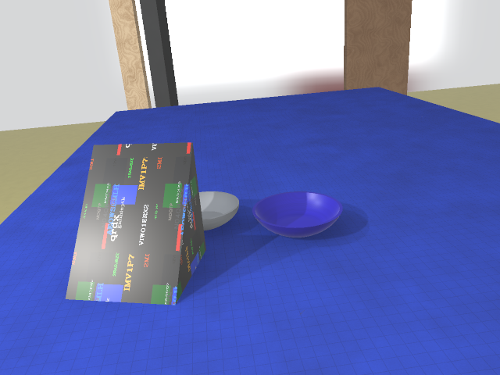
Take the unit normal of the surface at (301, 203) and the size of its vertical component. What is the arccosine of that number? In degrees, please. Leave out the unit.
48
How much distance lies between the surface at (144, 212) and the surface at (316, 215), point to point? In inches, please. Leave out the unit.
7.6
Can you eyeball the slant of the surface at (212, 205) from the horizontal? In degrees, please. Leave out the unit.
39
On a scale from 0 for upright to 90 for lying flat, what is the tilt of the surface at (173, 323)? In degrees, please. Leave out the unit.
90
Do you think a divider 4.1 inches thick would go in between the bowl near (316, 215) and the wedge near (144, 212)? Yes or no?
No.
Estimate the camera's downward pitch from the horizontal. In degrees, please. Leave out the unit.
21
